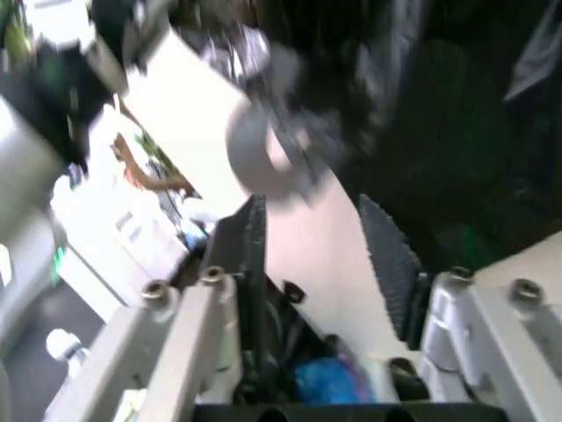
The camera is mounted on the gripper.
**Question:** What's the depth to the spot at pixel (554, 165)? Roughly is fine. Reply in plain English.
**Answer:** I'd say 12 in.

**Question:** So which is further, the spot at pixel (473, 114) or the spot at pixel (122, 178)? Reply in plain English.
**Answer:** The spot at pixel (122, 178), by depth.

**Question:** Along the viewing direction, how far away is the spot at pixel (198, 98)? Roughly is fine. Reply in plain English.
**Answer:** It's roughly 22 in from the lens.

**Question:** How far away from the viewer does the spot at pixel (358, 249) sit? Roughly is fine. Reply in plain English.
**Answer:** The depth is 22 in.

